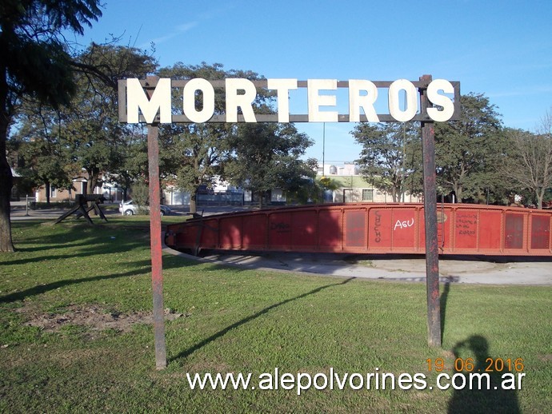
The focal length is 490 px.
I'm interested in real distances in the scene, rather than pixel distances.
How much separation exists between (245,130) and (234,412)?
25.7 m

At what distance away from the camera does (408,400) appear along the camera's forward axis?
14.4 ft

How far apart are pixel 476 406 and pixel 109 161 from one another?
34211mm

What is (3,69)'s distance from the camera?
1362 cm

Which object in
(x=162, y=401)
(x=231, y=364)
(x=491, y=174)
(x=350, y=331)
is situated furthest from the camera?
(x=491, y=174)

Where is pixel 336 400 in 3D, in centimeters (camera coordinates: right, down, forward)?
(53, 171, 433)

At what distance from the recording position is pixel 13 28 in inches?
529

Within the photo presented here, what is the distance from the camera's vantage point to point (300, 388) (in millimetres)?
4594

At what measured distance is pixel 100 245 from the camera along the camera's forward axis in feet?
58.1

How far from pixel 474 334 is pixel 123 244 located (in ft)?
46.9

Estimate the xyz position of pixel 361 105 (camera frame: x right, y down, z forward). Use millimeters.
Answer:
(970, -1153, 5602)

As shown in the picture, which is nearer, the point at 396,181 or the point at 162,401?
the point at 162,401

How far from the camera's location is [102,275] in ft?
36.2

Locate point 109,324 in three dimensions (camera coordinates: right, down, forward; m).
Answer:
(-2.30, 1.63, 6.79)

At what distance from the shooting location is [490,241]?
698 inches

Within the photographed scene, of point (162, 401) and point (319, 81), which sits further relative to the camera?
point (319, 81)

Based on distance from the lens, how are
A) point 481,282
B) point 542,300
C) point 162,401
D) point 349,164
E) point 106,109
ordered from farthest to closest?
point 349,164 → point 106,109 → point 481,282 → point 542,300 → point 162,401

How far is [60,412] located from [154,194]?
7.25 feet

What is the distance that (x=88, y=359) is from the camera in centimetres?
530

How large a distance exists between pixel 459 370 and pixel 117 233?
1933 cm

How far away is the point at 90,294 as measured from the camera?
344 inches

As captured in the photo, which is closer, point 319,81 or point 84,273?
point 319,81

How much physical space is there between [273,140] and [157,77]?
23413 mm
